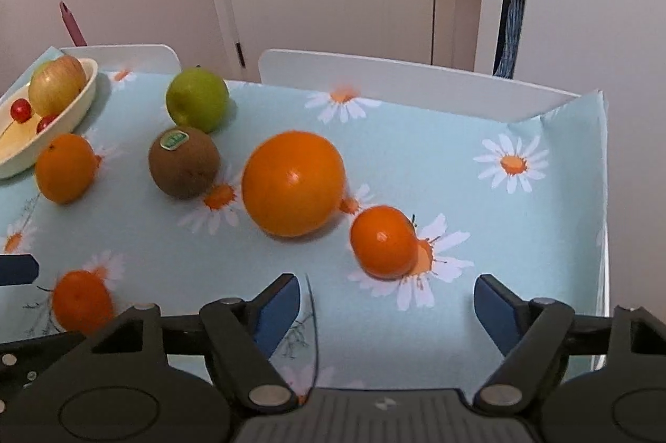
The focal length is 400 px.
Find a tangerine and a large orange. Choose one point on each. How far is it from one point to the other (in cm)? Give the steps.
Tangerine: pixel (383, 236), depth ≈ 18.8 cm
Large orange: pixel (294, 179), depth ≈ 19.6 cm
Difference across the image ≈ 5.2 cm
Depth difference = 19.6 − 18.8 = 0.8 cm
Distance = √(difference across the image² + depth difference²) = √(5.2² + 0.8²) = 5.3 cm
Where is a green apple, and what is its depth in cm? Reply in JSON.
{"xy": [198, 96], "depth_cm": 26.7}
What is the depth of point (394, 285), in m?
0.203
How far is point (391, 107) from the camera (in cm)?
30.3
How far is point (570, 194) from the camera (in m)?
0.213
